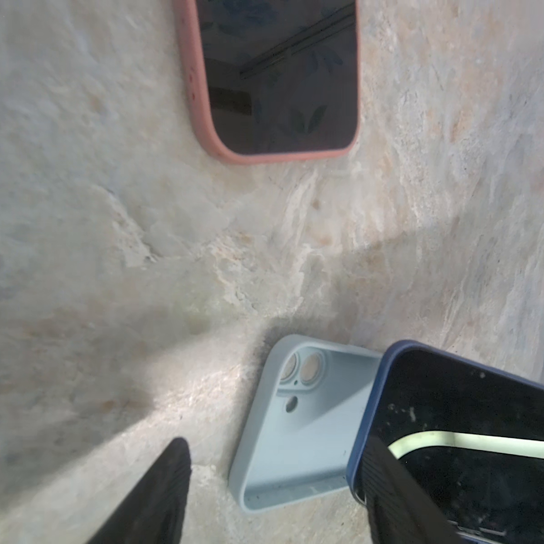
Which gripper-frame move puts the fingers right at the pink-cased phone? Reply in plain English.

Using the gripper's own axes, the move from the fingertips to the pink-cased phone is 2.3 centimetres left, 11.0 centimetres up and 4.5 centimetres forward.

